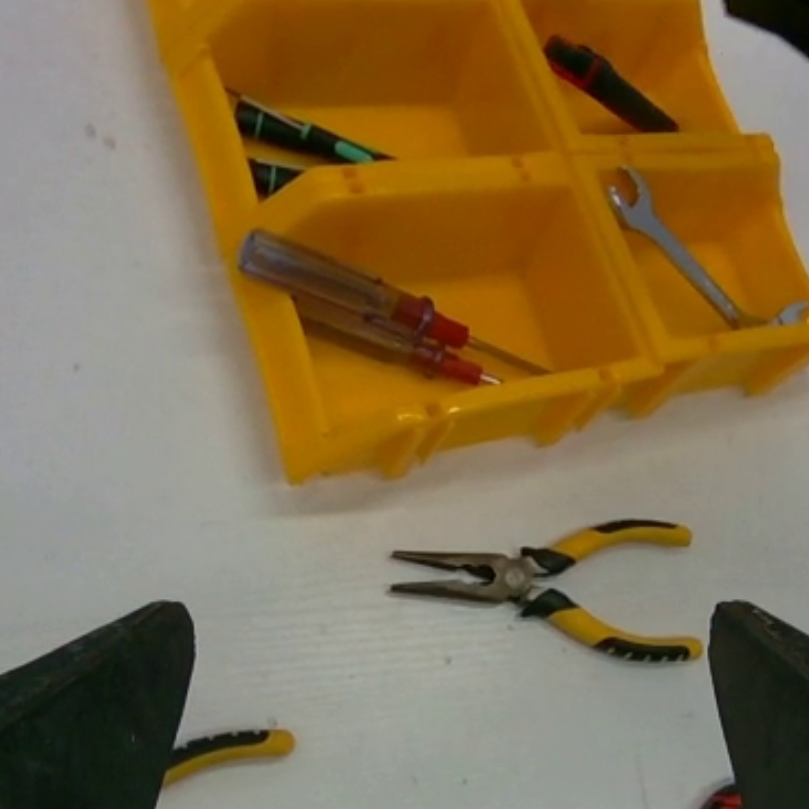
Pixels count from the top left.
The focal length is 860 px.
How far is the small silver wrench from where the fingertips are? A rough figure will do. 346 mm
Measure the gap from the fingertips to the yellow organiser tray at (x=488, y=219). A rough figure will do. 330 mm
